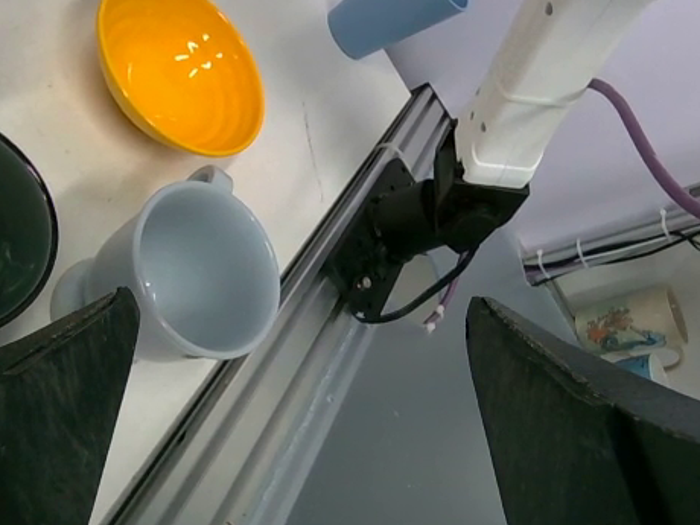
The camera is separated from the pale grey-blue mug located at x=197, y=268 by 0.323 meters.
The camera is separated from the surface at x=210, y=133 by 0.403 meters.
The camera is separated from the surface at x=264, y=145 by 0.483 meters.
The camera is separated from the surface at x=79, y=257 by 0.328 meters.
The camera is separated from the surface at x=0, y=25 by 0.327 meters.
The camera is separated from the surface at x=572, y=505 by 0.089 meters.
